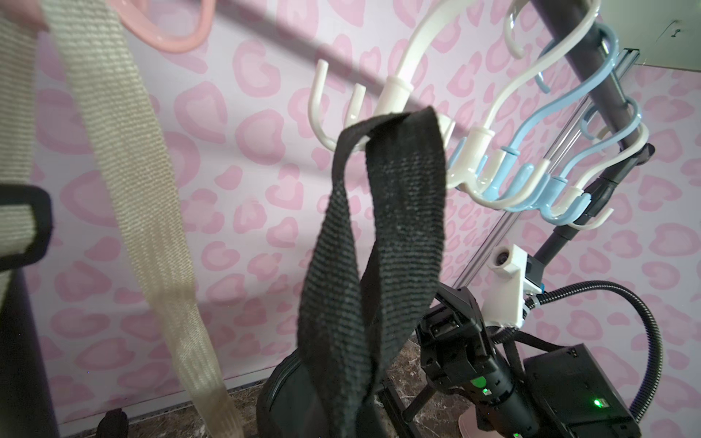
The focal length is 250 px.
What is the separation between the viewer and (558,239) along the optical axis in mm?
388

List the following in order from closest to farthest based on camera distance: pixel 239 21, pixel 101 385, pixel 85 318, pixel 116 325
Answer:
pixel 239 21 → pixel 85 318 → pixel 116 325 → pixel 101 385

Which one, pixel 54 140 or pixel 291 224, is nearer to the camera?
pixel 54 140

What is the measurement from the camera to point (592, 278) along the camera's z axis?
646 millimetres

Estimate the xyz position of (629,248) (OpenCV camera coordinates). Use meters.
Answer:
(0.702, 0.068, 0.599)

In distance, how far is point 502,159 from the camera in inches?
7.49

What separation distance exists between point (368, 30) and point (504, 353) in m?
0.431

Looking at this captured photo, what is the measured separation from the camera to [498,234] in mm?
812

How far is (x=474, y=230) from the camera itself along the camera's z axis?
762 millimetres

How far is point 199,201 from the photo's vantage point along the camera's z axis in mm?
339

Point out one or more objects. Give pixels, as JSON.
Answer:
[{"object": "black strap", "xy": [402, 212]}, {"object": "cream strap", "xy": [133, 181]}, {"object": "white hook", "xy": [394, 95]}]

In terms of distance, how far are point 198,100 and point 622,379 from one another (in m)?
1.027

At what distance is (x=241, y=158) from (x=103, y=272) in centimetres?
22.9

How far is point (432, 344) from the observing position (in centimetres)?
26.8

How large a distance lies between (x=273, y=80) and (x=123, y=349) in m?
0.458

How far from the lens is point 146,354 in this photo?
42.1 centimetres

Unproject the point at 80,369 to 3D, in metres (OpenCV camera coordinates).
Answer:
(-0.406, 0.219, 0.378)

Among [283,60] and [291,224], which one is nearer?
[283,60]
